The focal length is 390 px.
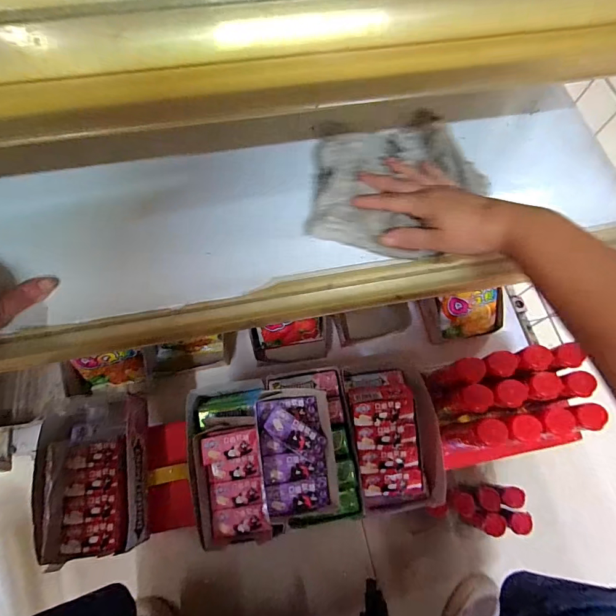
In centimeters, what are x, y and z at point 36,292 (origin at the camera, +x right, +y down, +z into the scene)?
(-23.6, -1.3, 33.6)

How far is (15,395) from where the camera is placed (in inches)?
21.79

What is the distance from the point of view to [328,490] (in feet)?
1.305

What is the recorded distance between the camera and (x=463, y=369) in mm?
435

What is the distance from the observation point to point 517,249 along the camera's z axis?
30.8 cm

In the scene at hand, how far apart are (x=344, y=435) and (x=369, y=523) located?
1.030 ft

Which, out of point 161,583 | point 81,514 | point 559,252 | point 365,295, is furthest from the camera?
point 161,583

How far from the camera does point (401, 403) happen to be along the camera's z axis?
42.1cm

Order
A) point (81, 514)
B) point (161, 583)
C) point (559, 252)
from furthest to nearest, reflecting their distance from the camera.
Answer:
1. point (161, 583)
2. point (81, 514)
3. point (559, 252)

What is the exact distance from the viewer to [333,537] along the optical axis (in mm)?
647

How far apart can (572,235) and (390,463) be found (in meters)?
0.285

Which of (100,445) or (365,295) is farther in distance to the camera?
(100,445)

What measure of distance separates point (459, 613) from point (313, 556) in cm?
22.9

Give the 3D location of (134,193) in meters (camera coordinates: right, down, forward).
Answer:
(-0.170, -0.112, 0.378)

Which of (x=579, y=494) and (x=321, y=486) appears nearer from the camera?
(x=321, y=486)

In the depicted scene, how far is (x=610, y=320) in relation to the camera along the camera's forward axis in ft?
0.821

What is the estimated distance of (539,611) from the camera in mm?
365

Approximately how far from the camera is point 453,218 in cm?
33.9

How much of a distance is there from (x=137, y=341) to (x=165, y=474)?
18.7cm

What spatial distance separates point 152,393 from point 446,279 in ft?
1.399

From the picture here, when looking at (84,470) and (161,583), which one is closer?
(84,470)

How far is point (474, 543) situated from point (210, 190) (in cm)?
68.0

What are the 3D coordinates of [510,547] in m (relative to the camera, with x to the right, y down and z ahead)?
(0.335, 0.395, 0.636)
